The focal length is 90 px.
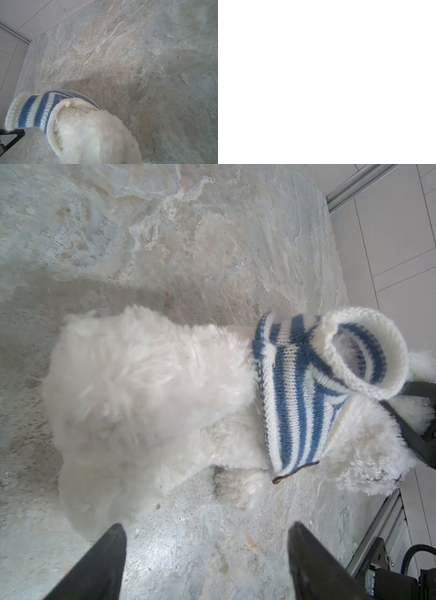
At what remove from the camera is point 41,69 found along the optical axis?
1.408 feet

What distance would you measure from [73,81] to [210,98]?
1.045 ft

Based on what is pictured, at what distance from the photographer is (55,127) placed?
13.0cm

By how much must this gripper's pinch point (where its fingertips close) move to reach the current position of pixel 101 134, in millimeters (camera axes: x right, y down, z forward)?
(-2, -7, -1)

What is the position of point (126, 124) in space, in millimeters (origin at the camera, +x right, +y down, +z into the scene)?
(36, 85, 193)

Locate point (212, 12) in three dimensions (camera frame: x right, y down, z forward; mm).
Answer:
(189, -119, 192)

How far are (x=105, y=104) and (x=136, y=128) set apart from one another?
8.7cm

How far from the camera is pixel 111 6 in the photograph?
33.2cm

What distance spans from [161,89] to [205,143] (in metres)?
0.093

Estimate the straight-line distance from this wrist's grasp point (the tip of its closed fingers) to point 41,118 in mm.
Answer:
100

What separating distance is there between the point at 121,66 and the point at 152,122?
136 millimetres

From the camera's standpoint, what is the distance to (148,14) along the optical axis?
254 millimetres

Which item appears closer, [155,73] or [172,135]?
[172,135]

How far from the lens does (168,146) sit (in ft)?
0.505

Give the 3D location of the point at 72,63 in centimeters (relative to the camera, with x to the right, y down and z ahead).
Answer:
(-13.7, -6.2, 33.7)

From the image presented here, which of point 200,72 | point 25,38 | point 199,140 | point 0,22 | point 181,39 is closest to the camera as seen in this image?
point 199,140

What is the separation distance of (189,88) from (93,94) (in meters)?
0.202

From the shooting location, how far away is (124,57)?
9.66 inches

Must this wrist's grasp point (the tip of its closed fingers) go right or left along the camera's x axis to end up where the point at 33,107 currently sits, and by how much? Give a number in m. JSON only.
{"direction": "left", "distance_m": 0.110}

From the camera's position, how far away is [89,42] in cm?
32.7

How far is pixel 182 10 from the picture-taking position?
0.714 ft

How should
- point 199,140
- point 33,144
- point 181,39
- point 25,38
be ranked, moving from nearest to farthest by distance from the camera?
point 199,140
point 181,39
point 33,144
point 25,38

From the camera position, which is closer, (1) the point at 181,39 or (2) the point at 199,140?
(2) the point at 199,140

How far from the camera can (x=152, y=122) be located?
17.4 centimetres

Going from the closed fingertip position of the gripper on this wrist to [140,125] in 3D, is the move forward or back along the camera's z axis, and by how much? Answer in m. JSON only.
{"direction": "forward", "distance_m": 0.091}

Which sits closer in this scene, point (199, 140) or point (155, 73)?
point (199, 140)

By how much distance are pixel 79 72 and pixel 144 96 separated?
0.216 m
